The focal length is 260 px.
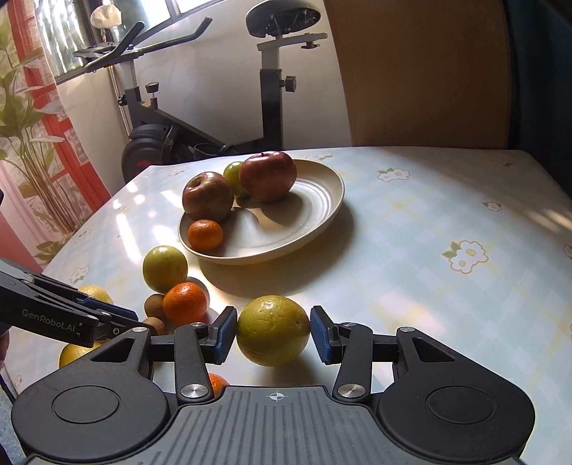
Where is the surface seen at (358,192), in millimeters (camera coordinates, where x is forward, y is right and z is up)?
(315, 103, 72)

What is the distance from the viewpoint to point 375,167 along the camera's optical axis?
0.35 meters

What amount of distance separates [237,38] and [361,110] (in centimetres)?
83.2

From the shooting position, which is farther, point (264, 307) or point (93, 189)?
point (93, 189)

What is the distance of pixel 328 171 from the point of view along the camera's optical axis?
0.31 m

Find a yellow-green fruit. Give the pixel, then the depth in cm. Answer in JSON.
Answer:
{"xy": [272, 329], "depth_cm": 12.2}

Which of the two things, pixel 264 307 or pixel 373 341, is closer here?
pixel 373 341

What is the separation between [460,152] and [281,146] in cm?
63.5

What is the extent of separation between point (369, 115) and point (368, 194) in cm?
22.6

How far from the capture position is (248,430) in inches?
1.80

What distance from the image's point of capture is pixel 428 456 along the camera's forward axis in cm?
3.3

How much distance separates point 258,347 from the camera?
0.12 meters

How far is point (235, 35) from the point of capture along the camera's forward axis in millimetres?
850

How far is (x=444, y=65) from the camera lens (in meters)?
0.31

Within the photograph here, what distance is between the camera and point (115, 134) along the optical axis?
116.6cm

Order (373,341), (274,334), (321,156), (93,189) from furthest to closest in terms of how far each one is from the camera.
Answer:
1. (93,189)
2. (321,156)
3. (274,334)
4. (373,341)

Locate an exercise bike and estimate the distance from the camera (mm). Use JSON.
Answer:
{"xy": [271, 110], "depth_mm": 780}

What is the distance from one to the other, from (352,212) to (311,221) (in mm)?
49

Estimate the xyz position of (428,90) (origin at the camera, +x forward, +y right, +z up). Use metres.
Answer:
(0.359, 0.276, 0.288)
